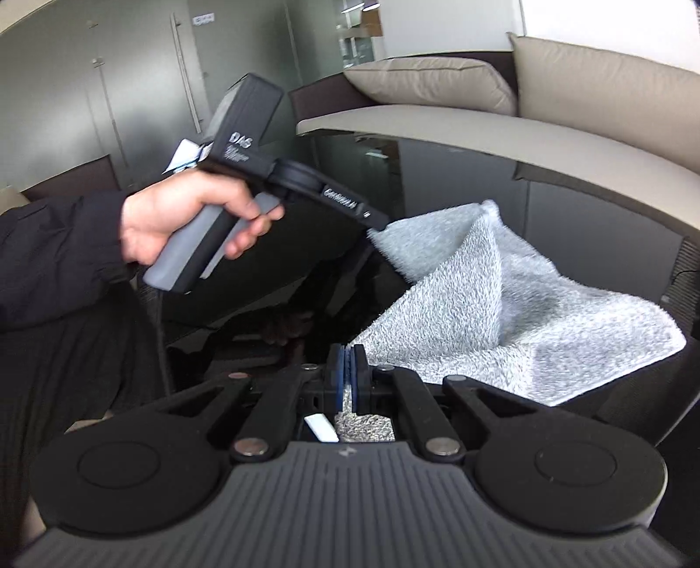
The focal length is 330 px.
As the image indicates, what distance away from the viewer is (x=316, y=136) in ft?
3.190

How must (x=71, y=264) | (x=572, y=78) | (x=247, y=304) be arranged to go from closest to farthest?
(x=71, y=264) → (x=247, y=304) → (x=572, y=78)

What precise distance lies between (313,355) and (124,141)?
3047 millimetres

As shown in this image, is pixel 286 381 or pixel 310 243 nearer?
pixel 286 381

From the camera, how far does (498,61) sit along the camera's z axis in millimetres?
1104

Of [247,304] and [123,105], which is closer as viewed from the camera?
[247,304]

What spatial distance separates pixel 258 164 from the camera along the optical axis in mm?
226

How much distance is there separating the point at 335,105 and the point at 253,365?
70.46 inches

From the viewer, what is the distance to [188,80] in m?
2.249

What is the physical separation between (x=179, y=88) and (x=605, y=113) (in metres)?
3.028

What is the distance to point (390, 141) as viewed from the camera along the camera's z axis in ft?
2.475

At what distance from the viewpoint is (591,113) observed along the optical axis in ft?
2.612

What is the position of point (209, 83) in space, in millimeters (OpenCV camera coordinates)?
(-1253, -1748, 2365)

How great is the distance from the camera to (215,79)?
2372 mm

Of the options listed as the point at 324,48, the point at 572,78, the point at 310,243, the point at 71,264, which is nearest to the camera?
the point at 71,264

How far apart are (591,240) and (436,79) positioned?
4.121 ft

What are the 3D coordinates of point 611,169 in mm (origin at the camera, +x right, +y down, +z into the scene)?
(626, -254, 551)

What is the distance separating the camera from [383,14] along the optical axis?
1.611m

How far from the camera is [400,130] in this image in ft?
3.145

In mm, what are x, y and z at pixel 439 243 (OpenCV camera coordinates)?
(91, -33, 313)

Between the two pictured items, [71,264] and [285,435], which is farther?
[71,264]

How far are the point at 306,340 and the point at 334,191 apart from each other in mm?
121

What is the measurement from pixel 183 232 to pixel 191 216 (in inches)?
0.67
